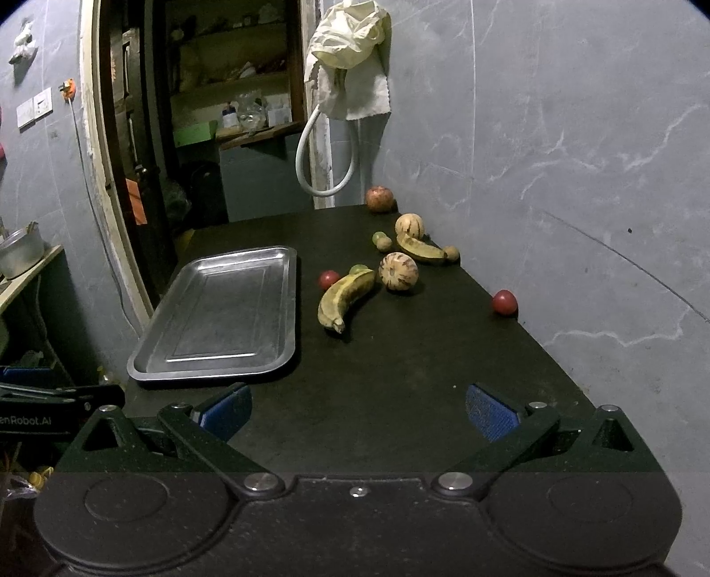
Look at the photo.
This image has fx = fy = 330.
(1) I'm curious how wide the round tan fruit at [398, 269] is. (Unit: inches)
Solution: 1.9 in
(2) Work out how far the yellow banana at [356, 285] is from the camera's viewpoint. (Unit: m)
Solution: 0.417 m
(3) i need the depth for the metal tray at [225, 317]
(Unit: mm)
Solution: 418 mm
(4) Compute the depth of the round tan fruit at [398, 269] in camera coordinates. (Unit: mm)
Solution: 426 mm
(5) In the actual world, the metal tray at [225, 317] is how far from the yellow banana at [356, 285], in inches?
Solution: 7.0 in
